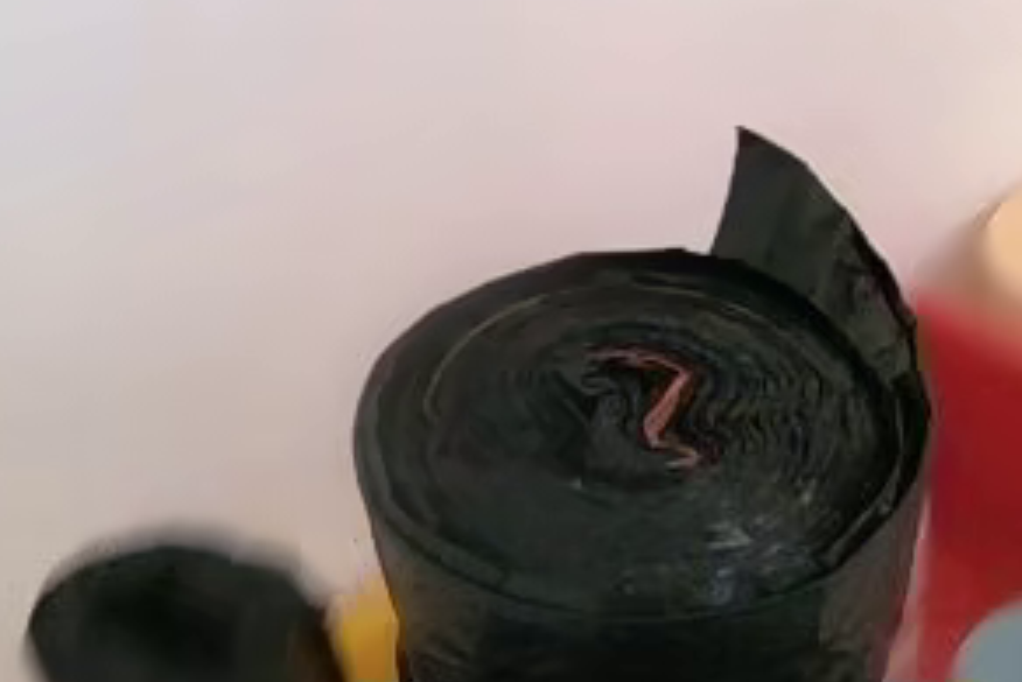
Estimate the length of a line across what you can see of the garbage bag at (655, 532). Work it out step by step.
Actual size ≈ 4.7 cm
Edge pixels: (394, 592), (923, 472)
Size in pixels = sqrt((923 - 394)^2 + (592 - 472)^2) = 542 px
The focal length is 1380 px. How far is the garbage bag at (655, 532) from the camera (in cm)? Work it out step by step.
Depth = focal length * actual size / size in pixels = 1380 * 4.7 / 542 = 12.0 cm
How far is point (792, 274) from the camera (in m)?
0.139
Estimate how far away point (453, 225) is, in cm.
33.1
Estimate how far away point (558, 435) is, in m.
0.123
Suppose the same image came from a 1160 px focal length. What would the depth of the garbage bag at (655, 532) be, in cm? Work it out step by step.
Depth = focal length * actual size / size in pixels = 1160 * 4.7 / 542 = 10.1 cm
